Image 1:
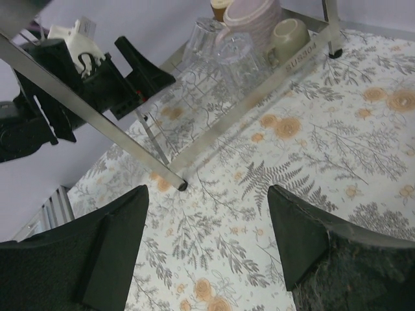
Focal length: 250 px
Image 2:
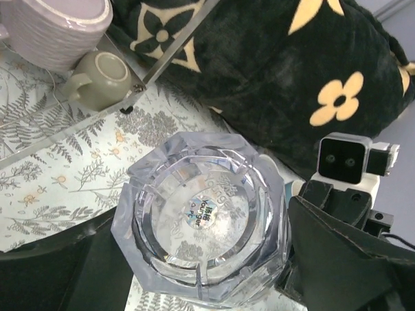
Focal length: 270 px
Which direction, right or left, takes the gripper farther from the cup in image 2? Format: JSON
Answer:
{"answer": "right"}
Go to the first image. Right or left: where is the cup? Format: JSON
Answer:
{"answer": "right"}
